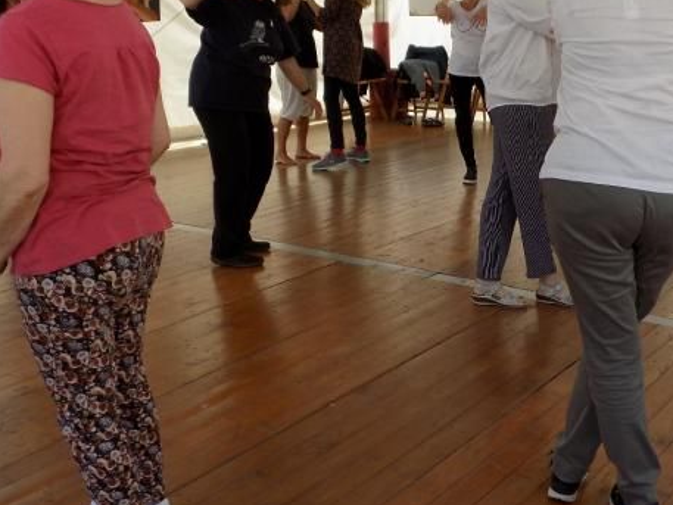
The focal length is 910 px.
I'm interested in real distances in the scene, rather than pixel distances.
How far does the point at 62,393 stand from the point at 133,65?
2.23 feet

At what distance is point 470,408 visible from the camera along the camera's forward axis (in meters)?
2.97

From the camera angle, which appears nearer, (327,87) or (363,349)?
(363,349)

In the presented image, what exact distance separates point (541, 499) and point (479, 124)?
23.7 ft

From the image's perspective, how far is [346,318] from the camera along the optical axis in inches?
150

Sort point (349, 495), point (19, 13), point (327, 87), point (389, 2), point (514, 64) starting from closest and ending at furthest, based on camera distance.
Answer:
point (19, 13) → point (349, 495) → point (514, 64) → point (327, 87) → point (389, 2)

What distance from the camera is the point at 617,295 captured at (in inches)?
79.4

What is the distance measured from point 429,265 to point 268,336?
1167 millimetres

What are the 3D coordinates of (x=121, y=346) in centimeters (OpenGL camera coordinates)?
(-44, -19, -193)

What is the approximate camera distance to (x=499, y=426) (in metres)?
2.84

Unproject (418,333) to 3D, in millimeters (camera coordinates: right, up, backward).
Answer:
(332, -321, -3632)

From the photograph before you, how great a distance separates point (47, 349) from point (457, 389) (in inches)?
63.6

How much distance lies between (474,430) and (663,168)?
120 centimetres

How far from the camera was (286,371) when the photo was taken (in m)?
3.31

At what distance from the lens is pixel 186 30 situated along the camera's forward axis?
317 inches

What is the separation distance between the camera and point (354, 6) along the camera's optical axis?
688 cm

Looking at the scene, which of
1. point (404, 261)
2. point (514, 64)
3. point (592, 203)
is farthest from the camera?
point (404, 261)

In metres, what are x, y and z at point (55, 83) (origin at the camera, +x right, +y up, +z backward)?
(-0.50, 0.30, -1.66)

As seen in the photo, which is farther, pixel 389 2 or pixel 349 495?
pixel 389 2

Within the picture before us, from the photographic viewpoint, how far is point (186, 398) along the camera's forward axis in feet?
10.3

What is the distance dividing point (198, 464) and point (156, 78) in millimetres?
1246

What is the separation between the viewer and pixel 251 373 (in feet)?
10.9

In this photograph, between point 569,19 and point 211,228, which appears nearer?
point 569,19
